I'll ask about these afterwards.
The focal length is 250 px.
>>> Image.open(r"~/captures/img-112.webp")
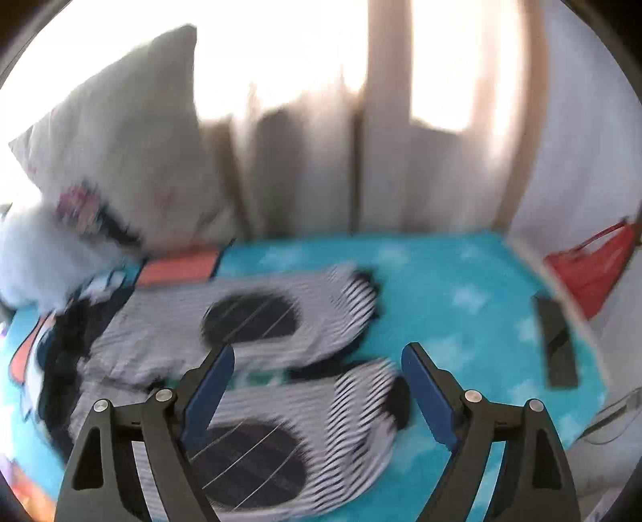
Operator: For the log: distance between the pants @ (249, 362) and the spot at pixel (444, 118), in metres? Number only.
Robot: 0.410
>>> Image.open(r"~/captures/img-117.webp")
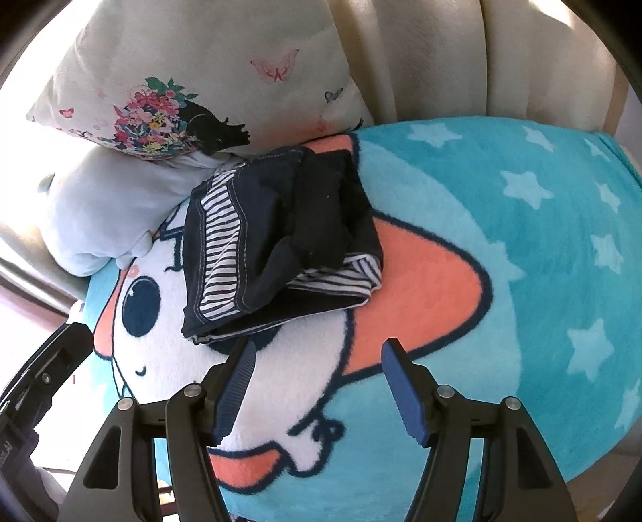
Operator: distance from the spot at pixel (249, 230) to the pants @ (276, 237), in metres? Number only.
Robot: 0.025
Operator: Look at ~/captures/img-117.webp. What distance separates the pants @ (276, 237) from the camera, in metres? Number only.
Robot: 0.163
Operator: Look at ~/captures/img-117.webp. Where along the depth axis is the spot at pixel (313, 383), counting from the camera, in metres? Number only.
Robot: 0.165
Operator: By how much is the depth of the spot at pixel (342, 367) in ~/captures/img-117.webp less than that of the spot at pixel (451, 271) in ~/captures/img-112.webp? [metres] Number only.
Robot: 0.163
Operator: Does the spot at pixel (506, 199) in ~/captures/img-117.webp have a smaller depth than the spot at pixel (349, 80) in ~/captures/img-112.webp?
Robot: Yes
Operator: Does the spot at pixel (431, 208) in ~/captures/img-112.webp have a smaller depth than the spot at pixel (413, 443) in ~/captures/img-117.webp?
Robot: No
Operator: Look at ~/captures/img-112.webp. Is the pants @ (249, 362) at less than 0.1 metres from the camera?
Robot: No
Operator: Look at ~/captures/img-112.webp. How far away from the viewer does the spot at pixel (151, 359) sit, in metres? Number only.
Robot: 0.200
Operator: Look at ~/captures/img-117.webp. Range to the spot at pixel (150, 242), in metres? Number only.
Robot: 0.305
